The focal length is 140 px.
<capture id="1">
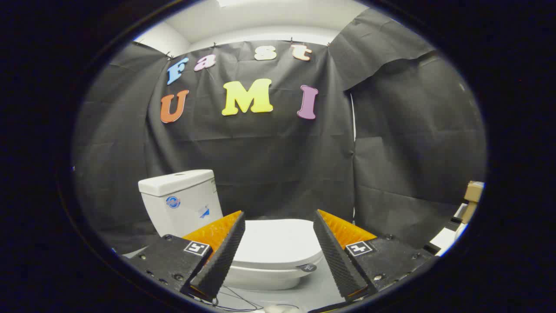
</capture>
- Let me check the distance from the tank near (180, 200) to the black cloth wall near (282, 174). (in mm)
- 819 millimetres.
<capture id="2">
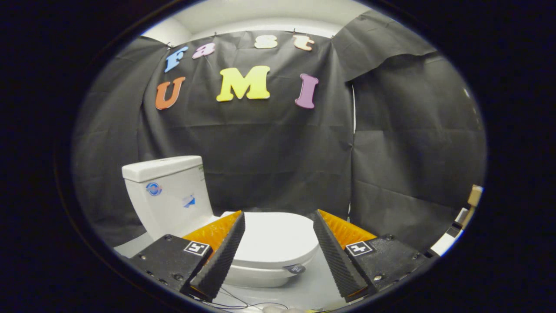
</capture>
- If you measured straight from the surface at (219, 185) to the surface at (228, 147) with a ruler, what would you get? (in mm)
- 368 millimetres.
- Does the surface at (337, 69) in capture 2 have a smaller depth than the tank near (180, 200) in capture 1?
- No.
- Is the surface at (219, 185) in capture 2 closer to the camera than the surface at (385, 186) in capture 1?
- No.
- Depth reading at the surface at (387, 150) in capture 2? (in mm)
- 611 millimetres.
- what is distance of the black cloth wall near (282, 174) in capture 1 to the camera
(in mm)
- 1092 millimetres.
